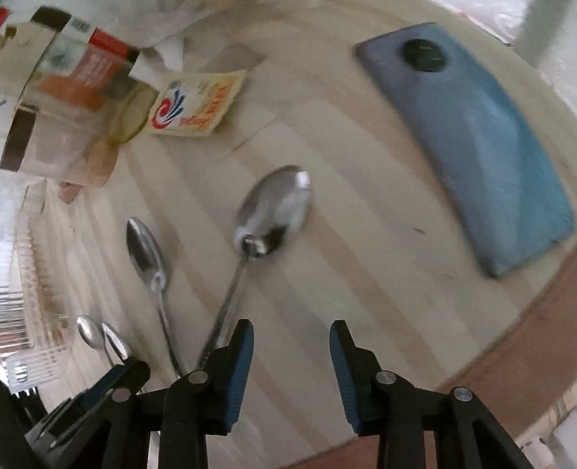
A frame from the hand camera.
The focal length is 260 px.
| deeper of the whole blue phone at <485, 150> and the sachet at <197, 105> | sachet |
| distance from camera to the spot at <119, 78> (m) | 0.19 |
| the spot at <399, 215> z distance from camera (m) | 0.12 |
| the spot at <104, 163> depth beyond the spot at <285, 389> (m) | 0.07 |
| closer to camera (the spot at <183, 290> vs the spot at <319, 363>) | spot at <319, 363> |
| range to the spot at <491, 186> (m) | 0.10 |
